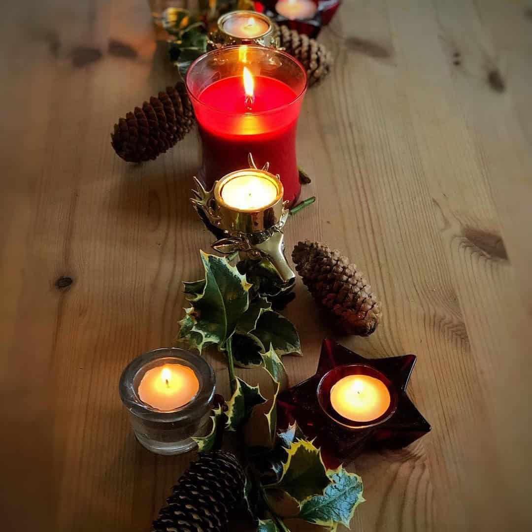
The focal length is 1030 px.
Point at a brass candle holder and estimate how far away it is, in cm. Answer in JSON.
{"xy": [248, 221], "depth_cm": 68.9}
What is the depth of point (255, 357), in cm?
72.0
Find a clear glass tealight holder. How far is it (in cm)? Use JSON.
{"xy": [173, 419], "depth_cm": 64.2}
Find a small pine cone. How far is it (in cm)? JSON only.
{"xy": [338, 287], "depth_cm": 72.1}
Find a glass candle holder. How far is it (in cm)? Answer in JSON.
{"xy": [248, 112], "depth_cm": 78.5}
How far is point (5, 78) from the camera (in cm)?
96.5
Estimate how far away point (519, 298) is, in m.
0.77
